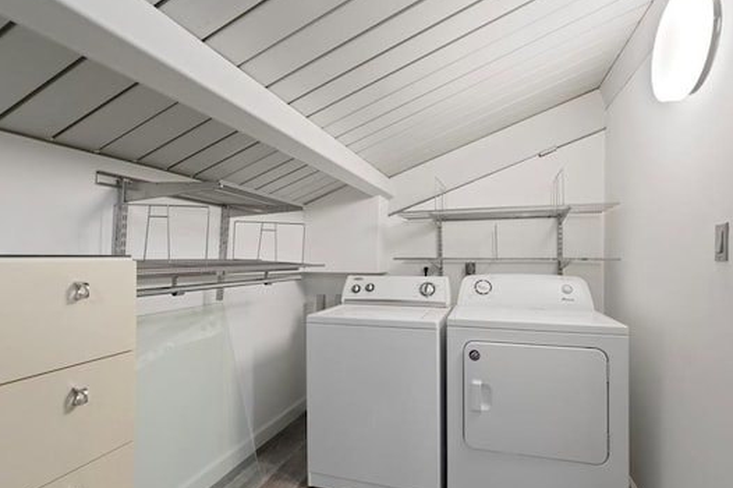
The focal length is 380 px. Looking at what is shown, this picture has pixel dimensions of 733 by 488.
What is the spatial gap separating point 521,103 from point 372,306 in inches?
59.3

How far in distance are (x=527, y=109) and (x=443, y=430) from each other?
197 centimetres

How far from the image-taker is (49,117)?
1128 mm

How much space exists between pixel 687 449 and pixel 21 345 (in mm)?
2008

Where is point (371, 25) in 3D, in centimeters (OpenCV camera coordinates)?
(1, -69, 125)

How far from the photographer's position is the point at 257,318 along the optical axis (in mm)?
2349

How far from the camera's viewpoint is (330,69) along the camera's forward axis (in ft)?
4.53

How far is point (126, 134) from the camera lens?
135 cm

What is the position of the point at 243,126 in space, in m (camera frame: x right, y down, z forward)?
(-0.43, -0.40, 1.33)

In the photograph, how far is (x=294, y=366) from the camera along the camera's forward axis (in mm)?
2779

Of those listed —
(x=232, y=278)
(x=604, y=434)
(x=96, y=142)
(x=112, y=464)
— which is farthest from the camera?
(x=232, y=278)

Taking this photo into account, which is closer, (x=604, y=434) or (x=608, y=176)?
(x=604, y=434)

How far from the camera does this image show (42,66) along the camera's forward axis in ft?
3.18

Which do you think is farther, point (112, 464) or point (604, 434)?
point (604, 434)

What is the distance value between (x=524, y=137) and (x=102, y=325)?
2.58 m

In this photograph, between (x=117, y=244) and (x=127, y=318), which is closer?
(x=127, y=318)

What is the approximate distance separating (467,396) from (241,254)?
144 centimetres

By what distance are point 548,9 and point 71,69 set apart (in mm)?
1593

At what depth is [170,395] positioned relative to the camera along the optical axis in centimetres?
161

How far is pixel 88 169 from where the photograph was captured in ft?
4.42

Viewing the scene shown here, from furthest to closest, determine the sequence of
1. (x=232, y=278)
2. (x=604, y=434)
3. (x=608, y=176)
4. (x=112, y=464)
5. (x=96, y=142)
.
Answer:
(x=608, y=176)
(x=232, y=278)
(x=604, y=434)
(x=96, y=142)
(x=112, y=464)

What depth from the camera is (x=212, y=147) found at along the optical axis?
1652 millimetres

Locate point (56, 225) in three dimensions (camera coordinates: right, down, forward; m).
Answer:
(-1.02, -0.06, 1.23)
